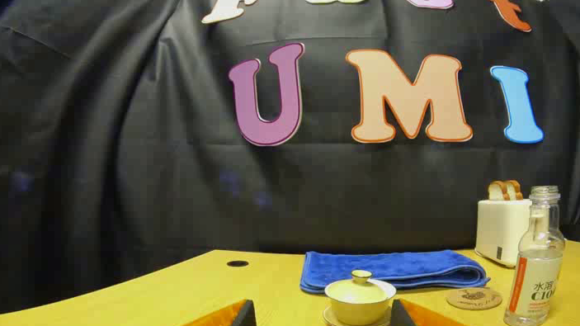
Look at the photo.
Query: What depth does the camera see the spot at pixel (379,116) at? (in cm)
Result: about 67.0 cm
Query: How far off is the spot at pixel (530,318) from whoever took this picture? (in cm)
Result: about 15.2 cm
Query: So is the spot at pixel (162,117) further from the camera than 130 cm, would you say?
Result: no
Query: What's the depth of the spot at pixel (190,263) in this frame? (in cm)
Result: about 57.0 cm
Query: Let me know the depth of the spot at pixel (195,29). (in cm)
Result: about 82.1 cm
Query: farther from camera: the spot at pixel (201,232) than the spot at pixel (350,321)?
Result: yes
